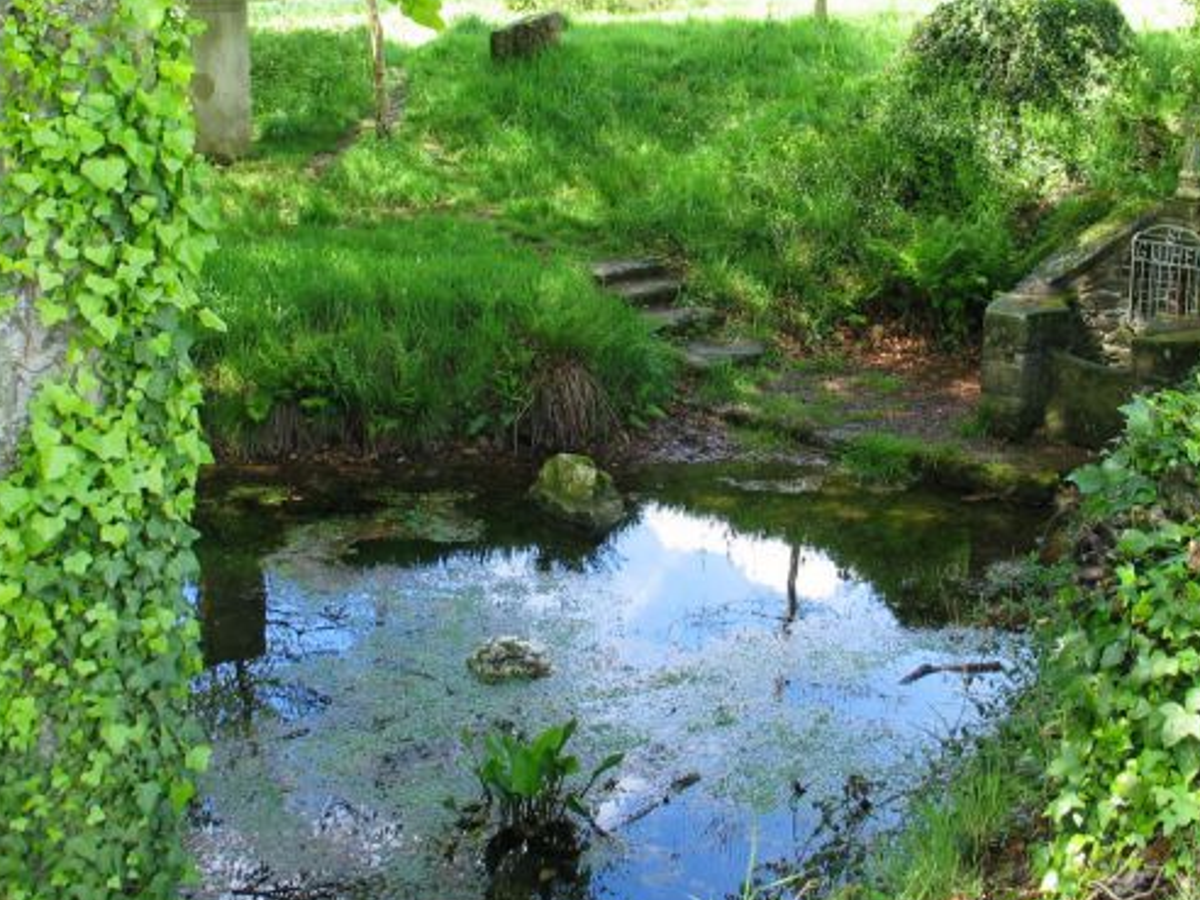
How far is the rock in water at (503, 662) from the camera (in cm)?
600.8
